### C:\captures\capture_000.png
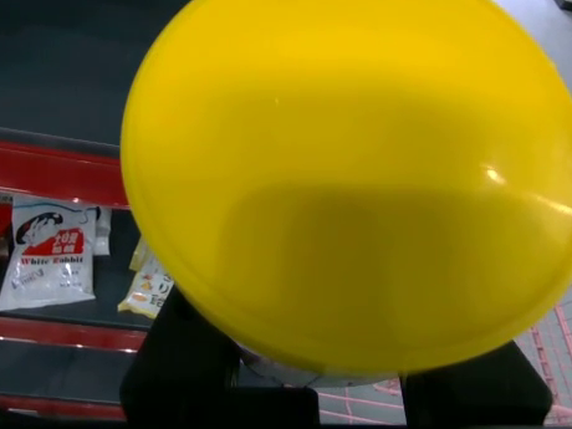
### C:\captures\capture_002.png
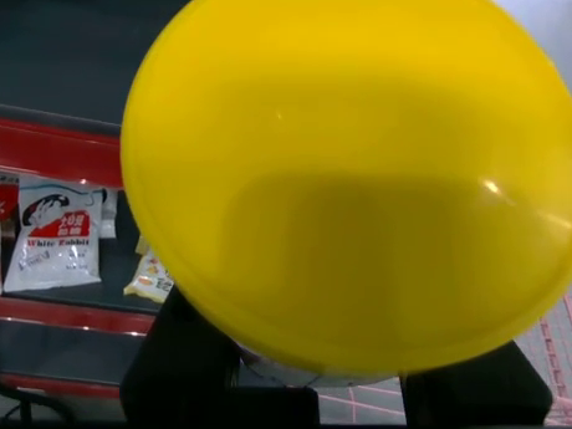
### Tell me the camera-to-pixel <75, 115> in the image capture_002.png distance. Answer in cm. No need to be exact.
28 cm

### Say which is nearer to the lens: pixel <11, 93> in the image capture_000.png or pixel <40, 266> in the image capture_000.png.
pixel <11, 93> in the image capture_000.png

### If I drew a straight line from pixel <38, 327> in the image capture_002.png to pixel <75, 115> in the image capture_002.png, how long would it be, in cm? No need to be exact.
85 cm

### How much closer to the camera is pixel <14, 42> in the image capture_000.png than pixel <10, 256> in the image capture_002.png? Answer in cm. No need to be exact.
28 cm

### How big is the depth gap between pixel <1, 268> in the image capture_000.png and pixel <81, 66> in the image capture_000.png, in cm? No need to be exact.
28 cm

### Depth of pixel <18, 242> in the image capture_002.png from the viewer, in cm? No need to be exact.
61 cm

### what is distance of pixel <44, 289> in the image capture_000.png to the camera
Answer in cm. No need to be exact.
61 cm

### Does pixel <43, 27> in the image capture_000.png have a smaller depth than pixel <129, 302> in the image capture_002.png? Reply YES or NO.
YES

